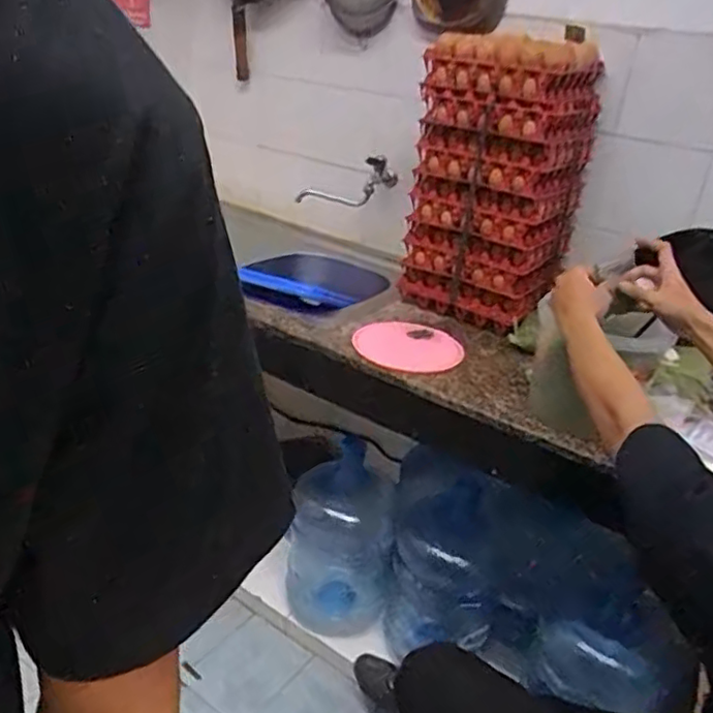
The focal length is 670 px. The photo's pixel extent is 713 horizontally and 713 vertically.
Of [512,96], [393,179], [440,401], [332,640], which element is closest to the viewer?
[440,401]

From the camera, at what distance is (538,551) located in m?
1.244

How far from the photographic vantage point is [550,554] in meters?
1.225

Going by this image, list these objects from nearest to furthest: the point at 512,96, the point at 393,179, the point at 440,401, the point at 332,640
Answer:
1. the point at 440,401
2. the point at 512,96
3. the point at 332,640
4. the point at 393,179

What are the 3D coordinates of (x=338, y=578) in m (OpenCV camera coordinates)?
(-0.043, 0.527, 1.593)

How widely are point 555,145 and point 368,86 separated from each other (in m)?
0.638

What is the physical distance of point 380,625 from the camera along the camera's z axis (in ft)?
5.035

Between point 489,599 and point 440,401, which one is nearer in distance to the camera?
point 440,401

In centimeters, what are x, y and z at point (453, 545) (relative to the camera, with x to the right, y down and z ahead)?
(20.2, 39.5, 140.4)

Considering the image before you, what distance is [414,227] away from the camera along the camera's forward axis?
1471mm

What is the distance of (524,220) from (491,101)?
242 mm

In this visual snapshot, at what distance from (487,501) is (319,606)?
1.760 ft

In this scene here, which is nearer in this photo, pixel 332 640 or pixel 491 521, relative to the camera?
pixel 491 521

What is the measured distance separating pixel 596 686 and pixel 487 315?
0.729 metres

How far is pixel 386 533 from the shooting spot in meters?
1.530

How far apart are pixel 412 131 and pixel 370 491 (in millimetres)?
890

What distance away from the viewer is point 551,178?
1.319 m

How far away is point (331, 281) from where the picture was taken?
183.8 centimetres

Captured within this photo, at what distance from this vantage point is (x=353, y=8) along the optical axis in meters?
1.714

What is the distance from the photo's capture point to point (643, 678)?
1.136 m

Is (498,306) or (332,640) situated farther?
(332,640)

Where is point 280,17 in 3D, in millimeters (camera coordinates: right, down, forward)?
(-203, -907, 1790)

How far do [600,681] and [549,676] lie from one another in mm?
110
